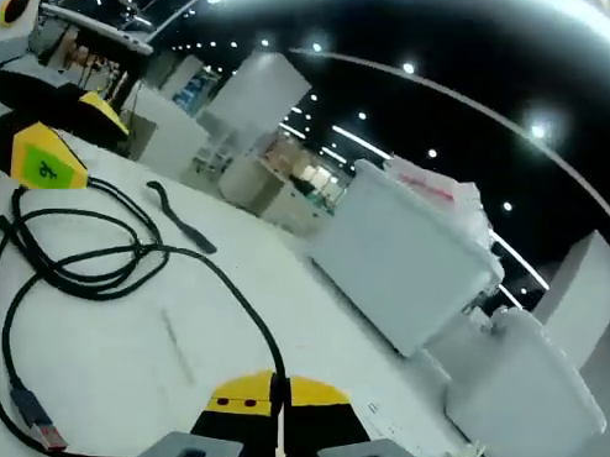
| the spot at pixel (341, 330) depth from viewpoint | 40 centimetres |
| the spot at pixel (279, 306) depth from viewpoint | 33 centimetres |
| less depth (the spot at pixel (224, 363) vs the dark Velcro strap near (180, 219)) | the spot at pixel (224, 363) |
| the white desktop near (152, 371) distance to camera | 12 centimetres |
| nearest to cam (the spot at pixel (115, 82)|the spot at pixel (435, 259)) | the spot at pixel (435, 259) |
